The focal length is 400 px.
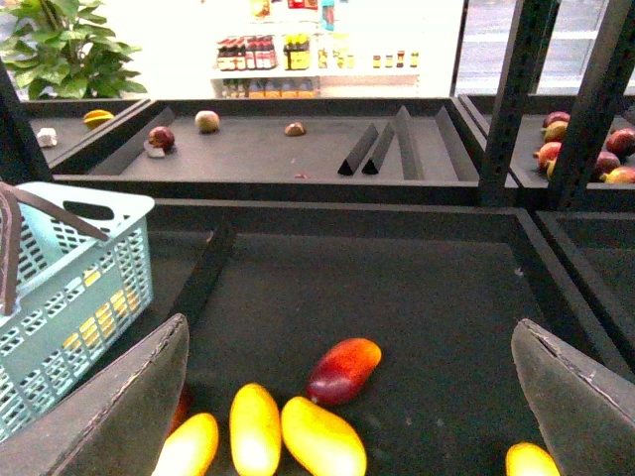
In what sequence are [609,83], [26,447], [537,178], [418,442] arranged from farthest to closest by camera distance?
[537,178], [609,83], [418,442], [26,447]

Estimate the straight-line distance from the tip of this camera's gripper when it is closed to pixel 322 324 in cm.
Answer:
56.1

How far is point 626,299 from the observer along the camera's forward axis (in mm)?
667

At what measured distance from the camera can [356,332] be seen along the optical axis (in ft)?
2.073

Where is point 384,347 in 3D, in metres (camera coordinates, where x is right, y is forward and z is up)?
(0.102, 0.604, -0.160)

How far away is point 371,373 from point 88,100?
1.586m

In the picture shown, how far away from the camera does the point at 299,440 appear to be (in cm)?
44.8

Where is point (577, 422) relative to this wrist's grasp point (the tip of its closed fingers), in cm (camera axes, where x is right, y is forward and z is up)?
(4.4, -2.2, -1.4)

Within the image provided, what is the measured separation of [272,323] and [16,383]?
1.121 feet

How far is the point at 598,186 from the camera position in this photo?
82.7 centimetres

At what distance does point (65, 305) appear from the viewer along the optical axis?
0.492m

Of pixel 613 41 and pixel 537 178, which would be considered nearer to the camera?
pixel 613 41

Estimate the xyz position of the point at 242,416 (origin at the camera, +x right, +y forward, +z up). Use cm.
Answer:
(-8.9, 46.5, -20.6)

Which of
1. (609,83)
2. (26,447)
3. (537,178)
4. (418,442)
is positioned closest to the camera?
(26,447)

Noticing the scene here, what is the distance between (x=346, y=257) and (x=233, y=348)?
30.8cm

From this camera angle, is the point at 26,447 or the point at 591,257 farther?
the point at 591,257

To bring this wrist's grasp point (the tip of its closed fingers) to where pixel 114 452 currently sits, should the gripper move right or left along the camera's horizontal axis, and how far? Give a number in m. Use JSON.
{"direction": "left", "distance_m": 0.044}

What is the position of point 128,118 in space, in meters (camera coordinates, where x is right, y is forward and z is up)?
(-0.634, 1.315, 0.417)

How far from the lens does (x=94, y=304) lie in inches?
21.35

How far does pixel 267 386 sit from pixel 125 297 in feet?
0.858

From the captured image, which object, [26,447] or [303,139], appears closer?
[26,447]

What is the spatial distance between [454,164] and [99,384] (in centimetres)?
116.3

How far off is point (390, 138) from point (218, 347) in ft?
3.149

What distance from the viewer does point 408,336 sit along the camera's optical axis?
2.039 ft

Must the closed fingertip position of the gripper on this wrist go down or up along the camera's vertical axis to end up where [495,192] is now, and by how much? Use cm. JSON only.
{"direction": "up", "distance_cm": 12.6}

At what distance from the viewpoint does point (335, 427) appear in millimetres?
458

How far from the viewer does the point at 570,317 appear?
59.0 cm
